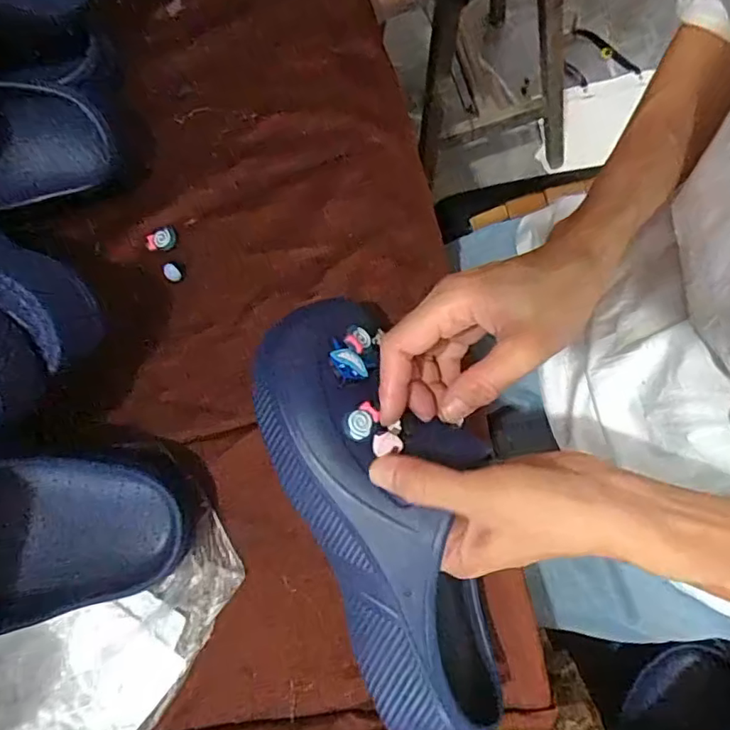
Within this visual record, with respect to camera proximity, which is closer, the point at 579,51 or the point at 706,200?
the point at 706,200

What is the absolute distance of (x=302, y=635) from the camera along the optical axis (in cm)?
37.4

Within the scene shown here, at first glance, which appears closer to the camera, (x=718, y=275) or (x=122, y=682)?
(x=718, y=275)

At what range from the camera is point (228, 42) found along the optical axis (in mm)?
496

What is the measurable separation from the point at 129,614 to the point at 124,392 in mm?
161

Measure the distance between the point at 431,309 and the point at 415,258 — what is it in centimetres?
15.6

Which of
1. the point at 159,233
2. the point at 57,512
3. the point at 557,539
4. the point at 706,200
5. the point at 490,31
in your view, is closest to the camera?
the point at 557,539

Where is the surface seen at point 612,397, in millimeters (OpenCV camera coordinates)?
(179, 23, 401)

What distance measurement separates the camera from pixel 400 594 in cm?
27.9

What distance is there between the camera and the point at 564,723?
368 mm

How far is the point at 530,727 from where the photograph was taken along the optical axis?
33.7 cm

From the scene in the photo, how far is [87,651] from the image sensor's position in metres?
0.38

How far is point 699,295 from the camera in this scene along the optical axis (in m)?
0.33

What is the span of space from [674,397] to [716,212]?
125mm

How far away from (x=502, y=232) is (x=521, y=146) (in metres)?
0.70

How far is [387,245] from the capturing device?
0.43 m

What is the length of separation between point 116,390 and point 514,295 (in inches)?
12.20

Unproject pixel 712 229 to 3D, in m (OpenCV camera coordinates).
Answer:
(0.190, -0.074, 0.303)

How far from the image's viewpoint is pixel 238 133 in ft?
1.55

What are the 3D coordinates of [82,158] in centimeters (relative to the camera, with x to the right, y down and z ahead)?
(-22.9, -16.8, 44.9)

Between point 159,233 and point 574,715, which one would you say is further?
point 159,233

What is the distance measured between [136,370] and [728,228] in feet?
1.32

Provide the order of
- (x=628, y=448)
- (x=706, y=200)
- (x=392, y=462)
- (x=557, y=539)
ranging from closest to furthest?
(x=557, y=539) → (x=392, y=462) → (x=706, y=200) → (x=628, y=448)
